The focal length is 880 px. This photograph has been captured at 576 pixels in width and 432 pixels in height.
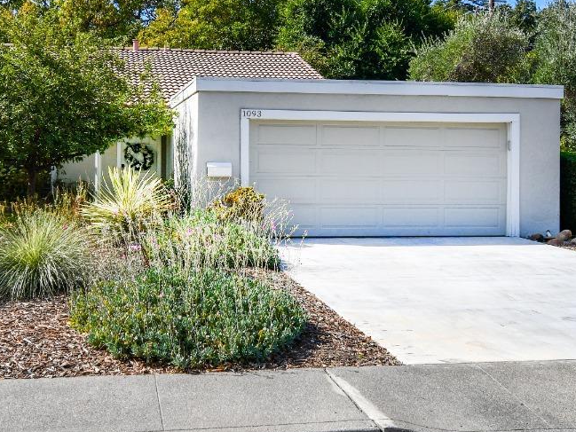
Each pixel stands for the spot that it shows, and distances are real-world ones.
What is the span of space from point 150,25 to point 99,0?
517cm

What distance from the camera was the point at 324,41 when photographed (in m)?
37.8

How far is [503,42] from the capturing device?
101ft

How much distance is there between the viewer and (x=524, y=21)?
40.4m

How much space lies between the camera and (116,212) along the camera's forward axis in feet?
38.6

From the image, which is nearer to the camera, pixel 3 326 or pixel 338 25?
pixel 3 326

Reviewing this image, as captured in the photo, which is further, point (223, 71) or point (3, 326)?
point (223, 71)

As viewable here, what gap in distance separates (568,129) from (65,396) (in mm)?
23810

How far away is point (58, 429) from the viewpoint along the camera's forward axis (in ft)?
16.3

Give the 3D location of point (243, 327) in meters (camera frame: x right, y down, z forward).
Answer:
(-0.32, 0.82, 6.62)

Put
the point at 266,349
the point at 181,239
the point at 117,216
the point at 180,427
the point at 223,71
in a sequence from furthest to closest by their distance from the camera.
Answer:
1. the point at 223,71
2. the point at 117,216
3. the point at 181,239
4. the point at 266,349
5. the point at 180,427

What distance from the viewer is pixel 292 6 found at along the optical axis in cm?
3949

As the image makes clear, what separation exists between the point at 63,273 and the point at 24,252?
1.49 feet

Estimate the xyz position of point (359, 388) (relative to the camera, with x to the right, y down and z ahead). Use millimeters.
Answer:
(471, 1117, 5803)

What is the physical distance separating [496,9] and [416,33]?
147 inches

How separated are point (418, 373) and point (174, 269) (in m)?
2.69

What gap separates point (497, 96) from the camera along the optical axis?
15455 mm

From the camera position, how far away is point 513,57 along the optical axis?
102 feet

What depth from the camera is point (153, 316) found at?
22.1ft

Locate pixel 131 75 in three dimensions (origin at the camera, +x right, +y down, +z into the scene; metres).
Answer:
(-3.51, -3.17, 19.96)

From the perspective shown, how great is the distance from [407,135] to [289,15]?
25555mm

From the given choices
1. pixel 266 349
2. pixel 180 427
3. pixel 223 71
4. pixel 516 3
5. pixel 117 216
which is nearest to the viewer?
pixel 180 427

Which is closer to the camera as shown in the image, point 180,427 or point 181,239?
point 180,427
